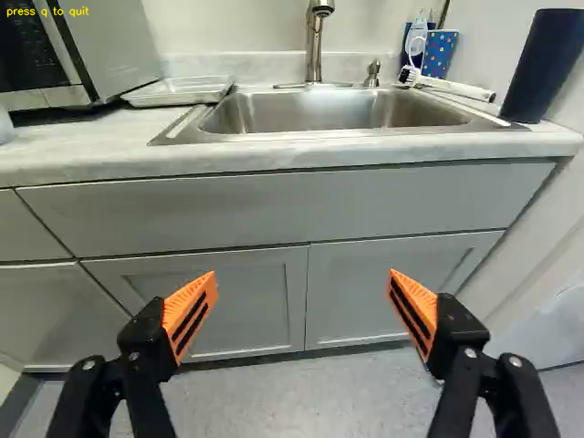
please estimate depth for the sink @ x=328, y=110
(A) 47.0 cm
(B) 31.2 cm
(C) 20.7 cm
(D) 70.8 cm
D
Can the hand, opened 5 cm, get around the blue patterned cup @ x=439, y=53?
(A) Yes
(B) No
B
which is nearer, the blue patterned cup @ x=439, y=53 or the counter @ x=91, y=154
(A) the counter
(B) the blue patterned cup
A
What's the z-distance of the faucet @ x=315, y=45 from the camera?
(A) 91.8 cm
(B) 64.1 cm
B
